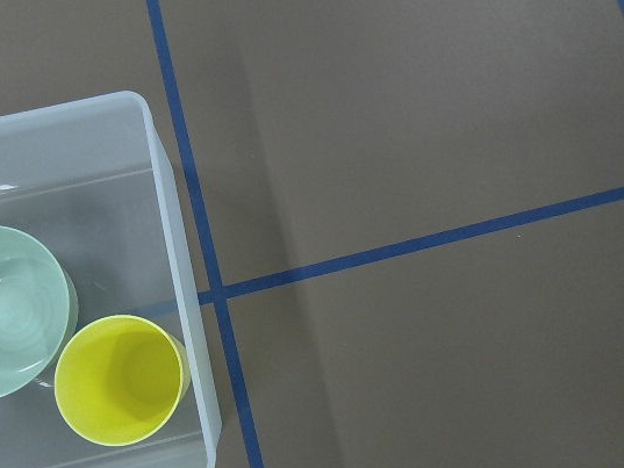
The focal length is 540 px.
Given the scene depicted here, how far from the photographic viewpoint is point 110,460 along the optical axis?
392 millimetres

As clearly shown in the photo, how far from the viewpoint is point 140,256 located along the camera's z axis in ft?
1.384

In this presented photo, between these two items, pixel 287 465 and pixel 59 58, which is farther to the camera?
pixel 59 58

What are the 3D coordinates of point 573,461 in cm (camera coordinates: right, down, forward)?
(19.6, 17.1, 40.1)

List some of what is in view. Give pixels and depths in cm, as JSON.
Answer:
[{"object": "cup", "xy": [119, 379], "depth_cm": 39.6}]

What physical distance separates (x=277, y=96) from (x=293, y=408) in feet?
0.818

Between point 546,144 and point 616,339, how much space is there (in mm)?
165

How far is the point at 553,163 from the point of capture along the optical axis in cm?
44.6

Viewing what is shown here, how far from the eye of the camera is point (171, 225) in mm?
340

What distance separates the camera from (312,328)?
41.5 cm

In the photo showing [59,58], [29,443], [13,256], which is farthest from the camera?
[59,58]

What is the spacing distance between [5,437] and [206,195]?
0.233 meters

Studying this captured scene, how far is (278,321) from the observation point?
0.415 meters

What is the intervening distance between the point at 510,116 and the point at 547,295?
15.0 centimetres

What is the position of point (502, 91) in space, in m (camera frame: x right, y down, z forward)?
(0.160, -0.120, 0.457)

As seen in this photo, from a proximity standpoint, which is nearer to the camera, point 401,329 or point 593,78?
point 401,329

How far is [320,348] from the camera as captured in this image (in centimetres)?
41.2

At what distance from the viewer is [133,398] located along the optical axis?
39.6 cm
